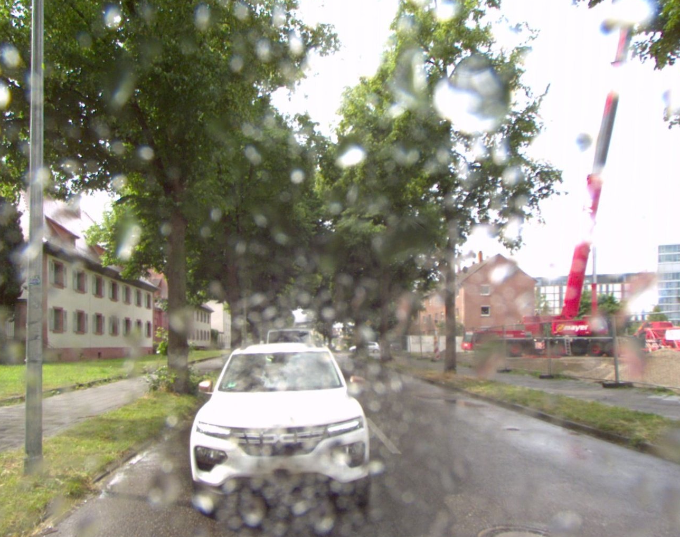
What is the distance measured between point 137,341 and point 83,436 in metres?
39.5

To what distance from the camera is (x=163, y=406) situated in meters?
10.1

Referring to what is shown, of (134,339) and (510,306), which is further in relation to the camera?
(510,306)

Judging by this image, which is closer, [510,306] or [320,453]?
[320,453]

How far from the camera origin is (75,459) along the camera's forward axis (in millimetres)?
5895

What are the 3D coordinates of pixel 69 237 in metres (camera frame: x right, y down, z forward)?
(-19.04, -2.14, 32.50)

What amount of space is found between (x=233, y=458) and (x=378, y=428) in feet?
18.0

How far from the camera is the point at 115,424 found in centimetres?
801

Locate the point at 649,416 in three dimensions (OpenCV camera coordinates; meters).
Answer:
(5.75, 2.85, 9.36)

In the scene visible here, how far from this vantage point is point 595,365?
38.9 metres

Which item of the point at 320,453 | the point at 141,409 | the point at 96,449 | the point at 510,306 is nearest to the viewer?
the point at 320,453

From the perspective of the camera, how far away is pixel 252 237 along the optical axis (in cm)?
2246

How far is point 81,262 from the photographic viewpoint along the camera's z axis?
32.4 meters

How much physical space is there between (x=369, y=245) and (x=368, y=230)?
40.6 inches

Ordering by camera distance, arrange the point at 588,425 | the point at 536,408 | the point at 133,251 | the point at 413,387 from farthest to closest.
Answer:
the point at 133,251 → the point at 413,387 → the point at 536,408 → the point at 588,425

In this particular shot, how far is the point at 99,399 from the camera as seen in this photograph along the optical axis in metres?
11.6

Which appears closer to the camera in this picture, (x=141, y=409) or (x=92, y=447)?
(x=92, y=447)

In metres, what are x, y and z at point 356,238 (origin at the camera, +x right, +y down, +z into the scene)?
(0.68, -1.51, 27.08)

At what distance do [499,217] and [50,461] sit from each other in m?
17.5

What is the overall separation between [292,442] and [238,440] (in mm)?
440

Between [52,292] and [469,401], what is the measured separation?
26618mm

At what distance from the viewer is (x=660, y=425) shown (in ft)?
27.1

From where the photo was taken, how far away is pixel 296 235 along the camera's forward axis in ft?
92.0
